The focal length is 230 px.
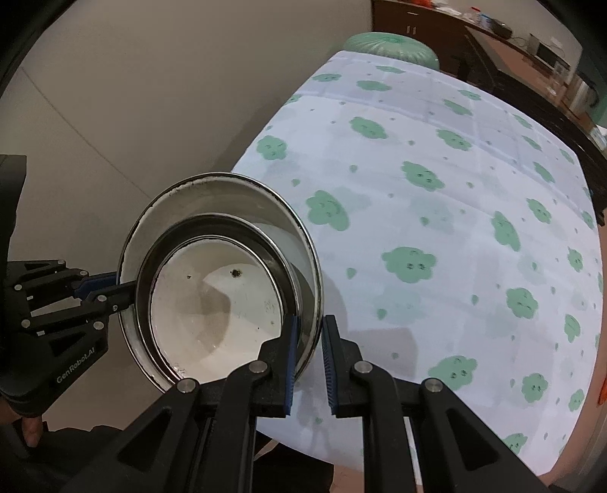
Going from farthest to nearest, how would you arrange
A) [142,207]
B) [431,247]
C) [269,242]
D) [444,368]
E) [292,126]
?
1. [142,207]
2. [292,126]
3. [431,247]
4. [444,368]
5. [269,242]

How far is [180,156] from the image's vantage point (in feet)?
1.615

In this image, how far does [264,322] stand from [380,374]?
0.107 metres

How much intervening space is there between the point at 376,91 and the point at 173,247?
46.6 cm

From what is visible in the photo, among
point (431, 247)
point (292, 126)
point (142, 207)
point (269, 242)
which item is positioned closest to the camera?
point (269, 242)

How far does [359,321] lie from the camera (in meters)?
0.249

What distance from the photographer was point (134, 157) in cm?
36.8

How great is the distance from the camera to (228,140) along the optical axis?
2.064 feet

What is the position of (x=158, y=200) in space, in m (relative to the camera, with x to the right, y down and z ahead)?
(-0.110, -0.045, 0.144)

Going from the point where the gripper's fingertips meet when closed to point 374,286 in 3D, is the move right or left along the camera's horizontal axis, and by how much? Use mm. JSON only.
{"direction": "right", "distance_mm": 78}

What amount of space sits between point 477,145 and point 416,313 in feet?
1.082

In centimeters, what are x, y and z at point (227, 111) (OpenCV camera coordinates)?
(-23.4, -45.0, 56.9)

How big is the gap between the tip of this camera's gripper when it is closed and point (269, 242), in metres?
0.053

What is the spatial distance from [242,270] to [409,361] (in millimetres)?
203

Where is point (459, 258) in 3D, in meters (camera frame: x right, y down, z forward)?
(0.196, -0.003, 0.249)

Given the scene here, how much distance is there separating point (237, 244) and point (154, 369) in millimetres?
114

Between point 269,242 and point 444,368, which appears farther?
point 444,368

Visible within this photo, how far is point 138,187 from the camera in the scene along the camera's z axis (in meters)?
0.411

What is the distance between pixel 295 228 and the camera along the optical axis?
0.131 metres

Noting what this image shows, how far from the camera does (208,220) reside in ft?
0.467

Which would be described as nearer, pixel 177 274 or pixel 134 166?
pixel 177 274

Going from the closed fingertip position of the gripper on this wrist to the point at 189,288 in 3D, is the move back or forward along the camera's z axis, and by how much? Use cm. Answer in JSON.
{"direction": "forward", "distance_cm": 3.0}

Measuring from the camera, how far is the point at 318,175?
315 mm

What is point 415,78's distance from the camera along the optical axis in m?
0.375

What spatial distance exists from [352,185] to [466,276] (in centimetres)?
19.4

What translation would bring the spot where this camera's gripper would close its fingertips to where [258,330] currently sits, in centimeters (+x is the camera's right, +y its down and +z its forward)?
(-3.5, 1.4, 3.3)
